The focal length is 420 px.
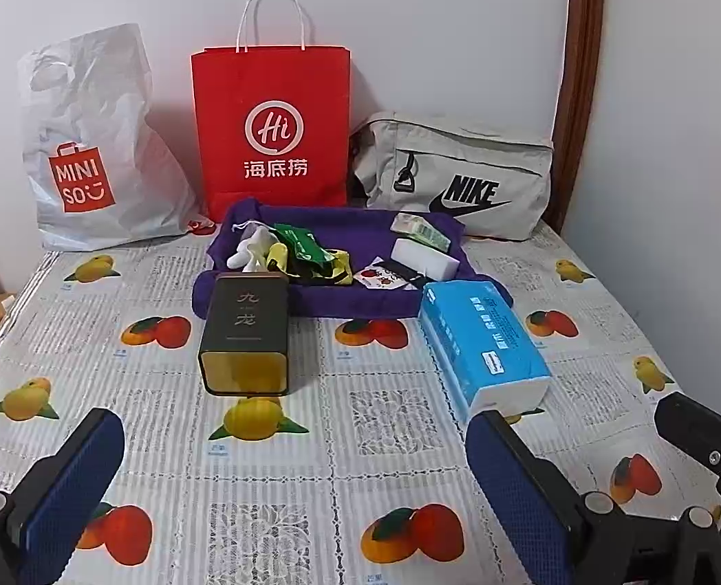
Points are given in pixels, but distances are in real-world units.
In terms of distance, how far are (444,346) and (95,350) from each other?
1.248 ft

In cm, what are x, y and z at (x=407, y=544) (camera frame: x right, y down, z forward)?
(4.3, 19.5, 28.7)

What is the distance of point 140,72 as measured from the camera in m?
0.437

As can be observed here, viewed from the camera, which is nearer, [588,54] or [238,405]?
[238,405]

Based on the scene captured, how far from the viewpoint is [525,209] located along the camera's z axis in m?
0.680

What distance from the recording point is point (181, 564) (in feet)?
0.806

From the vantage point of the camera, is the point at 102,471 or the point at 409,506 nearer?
the point at 102,471

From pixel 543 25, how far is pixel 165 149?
2.462ft

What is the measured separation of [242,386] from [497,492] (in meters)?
0.323

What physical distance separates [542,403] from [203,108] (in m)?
0.578

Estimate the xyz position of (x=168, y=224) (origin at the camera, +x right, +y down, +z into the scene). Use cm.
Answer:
(-28.0, -10.2, 57.4)

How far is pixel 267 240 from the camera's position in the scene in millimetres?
530

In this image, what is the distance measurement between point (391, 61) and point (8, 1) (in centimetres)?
70.1

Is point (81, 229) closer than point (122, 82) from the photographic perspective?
No

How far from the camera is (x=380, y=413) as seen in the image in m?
0.391

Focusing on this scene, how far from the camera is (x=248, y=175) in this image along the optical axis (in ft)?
2.010

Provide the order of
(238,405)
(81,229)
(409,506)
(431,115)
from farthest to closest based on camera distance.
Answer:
(431,115), (81,229), (238,405), (409,506)

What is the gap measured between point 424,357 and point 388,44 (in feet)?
1.752

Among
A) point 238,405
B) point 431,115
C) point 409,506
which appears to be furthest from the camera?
point 431,115

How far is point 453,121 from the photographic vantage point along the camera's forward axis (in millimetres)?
664

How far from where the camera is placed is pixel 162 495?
11.34 inches

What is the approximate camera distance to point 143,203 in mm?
522

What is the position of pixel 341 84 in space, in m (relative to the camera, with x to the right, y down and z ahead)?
(-0.019, -0.300, 0.562)
